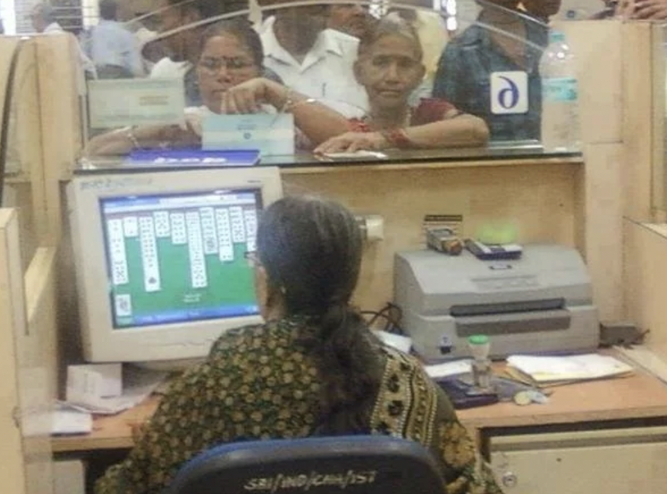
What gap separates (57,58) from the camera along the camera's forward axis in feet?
7.74

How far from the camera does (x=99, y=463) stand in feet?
7.13

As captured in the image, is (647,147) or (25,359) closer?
(25,359)

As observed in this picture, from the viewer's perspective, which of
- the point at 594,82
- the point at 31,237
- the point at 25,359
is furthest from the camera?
the point at 594,82

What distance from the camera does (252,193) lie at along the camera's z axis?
235cm

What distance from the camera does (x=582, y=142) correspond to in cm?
258

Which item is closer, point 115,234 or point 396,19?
point 115,234

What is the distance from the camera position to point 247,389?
5.40 ft

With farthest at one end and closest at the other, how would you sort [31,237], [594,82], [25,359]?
[594,82] > [31,237] > [25,359]

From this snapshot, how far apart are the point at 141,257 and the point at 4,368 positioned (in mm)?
771

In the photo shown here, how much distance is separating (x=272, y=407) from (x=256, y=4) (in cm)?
154

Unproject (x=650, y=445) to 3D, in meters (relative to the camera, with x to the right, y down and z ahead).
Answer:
(0.60, 0.38, 2.20)

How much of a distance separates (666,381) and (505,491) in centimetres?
41

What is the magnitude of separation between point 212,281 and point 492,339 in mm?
596

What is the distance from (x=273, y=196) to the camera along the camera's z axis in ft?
7.71

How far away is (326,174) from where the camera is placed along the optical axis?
8.30 ft

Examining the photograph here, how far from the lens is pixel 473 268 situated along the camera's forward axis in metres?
2.44

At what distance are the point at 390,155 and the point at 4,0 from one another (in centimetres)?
246

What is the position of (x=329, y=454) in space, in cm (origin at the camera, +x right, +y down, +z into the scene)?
(0, 25, 140)

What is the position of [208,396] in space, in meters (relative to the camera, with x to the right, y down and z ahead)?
(-0.18, 0.21, 1.67)

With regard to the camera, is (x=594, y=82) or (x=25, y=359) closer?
(x=25, y=359)

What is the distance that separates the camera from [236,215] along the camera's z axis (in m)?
2.34

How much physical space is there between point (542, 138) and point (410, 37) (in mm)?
396
